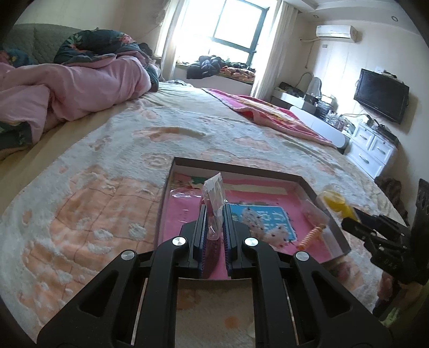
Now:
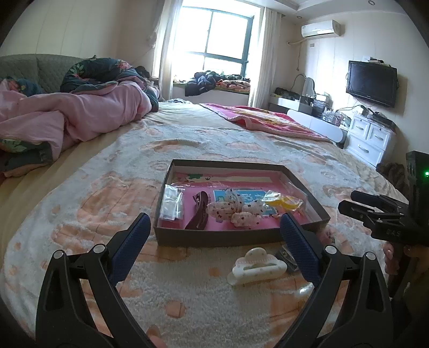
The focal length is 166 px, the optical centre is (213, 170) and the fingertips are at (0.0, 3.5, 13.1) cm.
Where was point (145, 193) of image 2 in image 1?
[137, 201]
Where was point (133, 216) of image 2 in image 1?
[121, 239]
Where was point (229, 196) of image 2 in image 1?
[247, 217]
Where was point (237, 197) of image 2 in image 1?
[256, 220]
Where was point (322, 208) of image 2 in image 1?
[343, 237]
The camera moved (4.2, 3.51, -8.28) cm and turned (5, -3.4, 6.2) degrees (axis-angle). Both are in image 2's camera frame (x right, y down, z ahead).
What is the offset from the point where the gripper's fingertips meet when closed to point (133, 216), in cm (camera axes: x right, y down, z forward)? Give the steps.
Match in image 1: (121, 239)
Lens distortion: too large to triangulate
Depth: about 25.7 cm
Right of the camera: about -14.0 cm
Down from the camera: about 8.0 cm
From the fingertips = (right, down, depth) - fingertips = (-14.0, 8.0, 25.7) - (0.0, 3.5, 13.1) = (-14.0, 4.5, 12.6) cm
Would the fingertips close on that exact spot? no
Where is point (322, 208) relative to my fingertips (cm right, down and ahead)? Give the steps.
Match in image 1: (343, 237)
Lens distortion: too large to triangulate
Depth: about 26.9 cm
Right of the camera: about 21.4 cm
Down from the camera: about 7.5 cm
From the fingertips = (right, down, depth) - fingertips = (21.4, 7.5, 26.9) - (0.0, 3.5, 13.1) = (21.4, 4.0, 13.8) cm
Would the fingertips close on that exact spot? no
